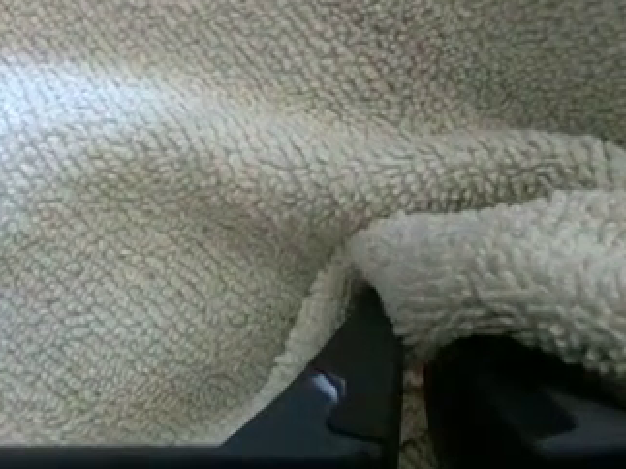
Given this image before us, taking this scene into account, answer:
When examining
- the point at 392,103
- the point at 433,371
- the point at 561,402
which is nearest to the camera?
the point at 561,402

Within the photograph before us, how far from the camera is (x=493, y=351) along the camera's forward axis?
78mm

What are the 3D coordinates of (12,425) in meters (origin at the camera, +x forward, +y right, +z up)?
(0.132, -0.060, -0.038)

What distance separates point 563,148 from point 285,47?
54 millimetres

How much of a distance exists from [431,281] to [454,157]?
28mm

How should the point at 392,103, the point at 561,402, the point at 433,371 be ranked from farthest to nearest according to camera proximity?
the point at 392,103
the point at 433,371
the point at 561,402

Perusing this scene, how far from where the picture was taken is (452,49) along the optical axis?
110 mm

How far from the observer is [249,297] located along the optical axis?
12.5 centimetres

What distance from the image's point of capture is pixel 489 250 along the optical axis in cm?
9.0

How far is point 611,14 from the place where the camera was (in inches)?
3.76

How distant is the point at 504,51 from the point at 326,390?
2.72 inches

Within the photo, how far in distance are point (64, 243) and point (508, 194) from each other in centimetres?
8.4

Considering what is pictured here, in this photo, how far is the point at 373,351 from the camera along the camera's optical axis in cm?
7.9

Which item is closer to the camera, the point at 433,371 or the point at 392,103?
the point at 433,371

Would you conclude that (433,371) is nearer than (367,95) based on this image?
Yes

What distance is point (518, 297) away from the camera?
8.6 centimetres

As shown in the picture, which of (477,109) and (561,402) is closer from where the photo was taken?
(561,402)

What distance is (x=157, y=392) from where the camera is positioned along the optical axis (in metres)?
0.131

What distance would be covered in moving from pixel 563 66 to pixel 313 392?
0.230ft

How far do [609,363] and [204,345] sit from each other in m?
0.077

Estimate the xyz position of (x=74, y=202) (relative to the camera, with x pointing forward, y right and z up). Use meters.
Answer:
(0.124, -0.045, 0.006)

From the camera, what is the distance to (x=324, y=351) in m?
0.079

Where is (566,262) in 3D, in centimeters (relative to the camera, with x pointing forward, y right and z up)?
(8.7, 3.6, -0.4)
